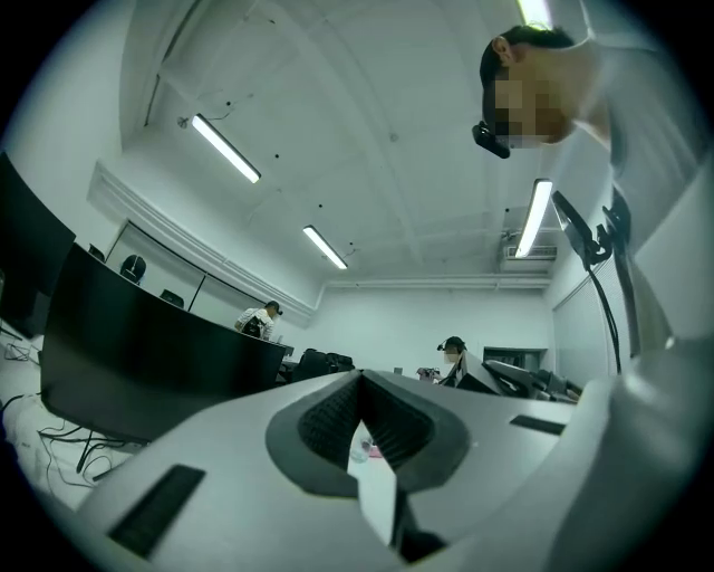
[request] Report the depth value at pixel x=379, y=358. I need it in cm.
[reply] Around 319.6 centimetres.
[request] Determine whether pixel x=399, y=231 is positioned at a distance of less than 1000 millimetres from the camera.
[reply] No.
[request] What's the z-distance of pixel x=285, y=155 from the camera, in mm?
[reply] Around 1985 millimetres.
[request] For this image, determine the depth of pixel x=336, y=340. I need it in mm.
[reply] Around 3793 millimetres.
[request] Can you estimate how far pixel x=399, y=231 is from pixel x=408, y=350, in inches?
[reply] Around 87.7 inches.
